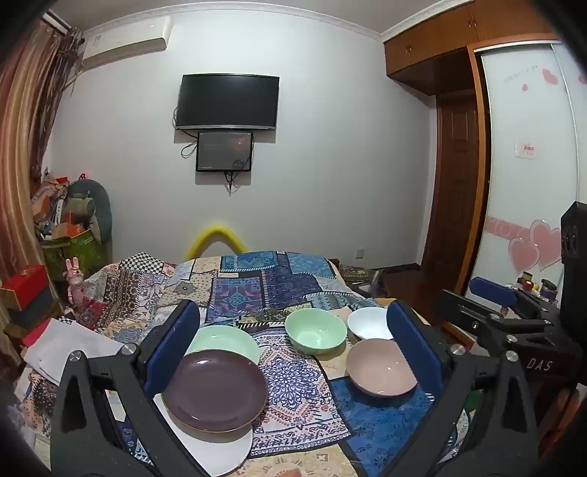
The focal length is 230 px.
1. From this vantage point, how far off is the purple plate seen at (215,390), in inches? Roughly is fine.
13in.
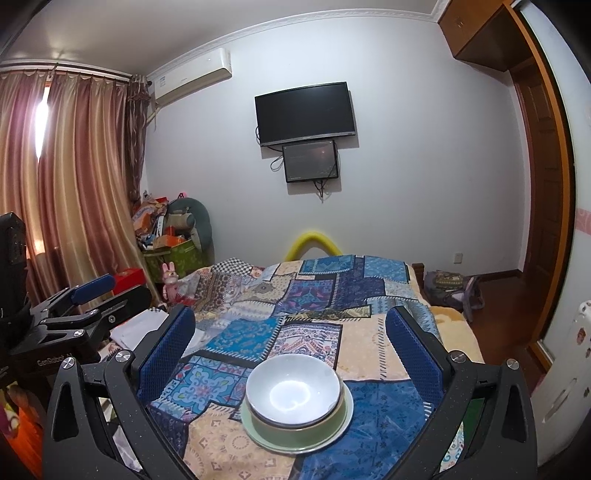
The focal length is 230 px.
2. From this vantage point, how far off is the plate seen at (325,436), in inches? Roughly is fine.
10in.
